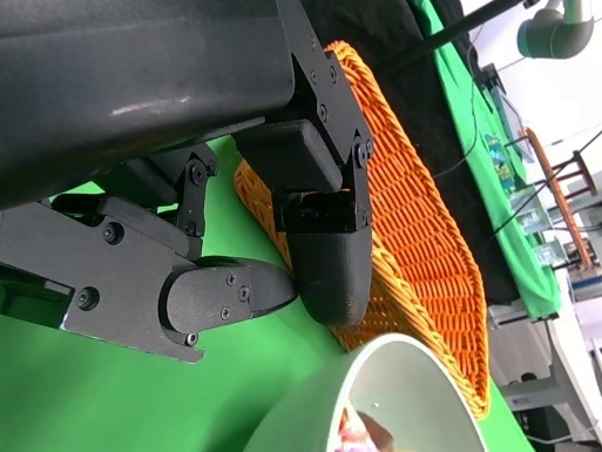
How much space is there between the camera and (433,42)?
2.606ft

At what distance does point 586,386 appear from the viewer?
1229mm

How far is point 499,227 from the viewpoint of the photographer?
945 mm

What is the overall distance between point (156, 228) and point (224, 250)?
0.22 m

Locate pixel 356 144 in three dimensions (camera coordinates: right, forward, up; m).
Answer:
(0.015, 0.128, 0.022)

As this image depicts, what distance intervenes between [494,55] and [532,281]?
3.716ft

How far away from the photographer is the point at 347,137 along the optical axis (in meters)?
0.12

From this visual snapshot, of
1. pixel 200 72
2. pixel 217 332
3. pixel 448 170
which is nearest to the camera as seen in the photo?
pixel 200 72

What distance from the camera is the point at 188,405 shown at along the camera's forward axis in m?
0.24

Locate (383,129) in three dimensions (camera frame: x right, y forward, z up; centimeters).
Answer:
(7.8, 43.8, 9.1)

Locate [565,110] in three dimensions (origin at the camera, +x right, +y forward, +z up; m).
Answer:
(1.071, 1.847, 0.466)

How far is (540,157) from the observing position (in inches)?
44.77

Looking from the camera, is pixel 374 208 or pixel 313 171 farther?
pixel 374 208

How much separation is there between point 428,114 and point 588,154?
4.547 ft

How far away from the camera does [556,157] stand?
6.395ft

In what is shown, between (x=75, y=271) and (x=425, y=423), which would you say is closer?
(x=75, y=271)

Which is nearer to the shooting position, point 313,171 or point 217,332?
point 313,171

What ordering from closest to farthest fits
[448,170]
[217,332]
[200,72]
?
[200,72], [217,332], [448,170]

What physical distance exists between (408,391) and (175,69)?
0.942 ft

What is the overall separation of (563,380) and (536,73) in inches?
47.61

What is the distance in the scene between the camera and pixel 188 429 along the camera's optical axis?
0.776ft

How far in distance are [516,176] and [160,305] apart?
116.4 cm

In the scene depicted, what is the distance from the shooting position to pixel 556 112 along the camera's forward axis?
73.09 inches
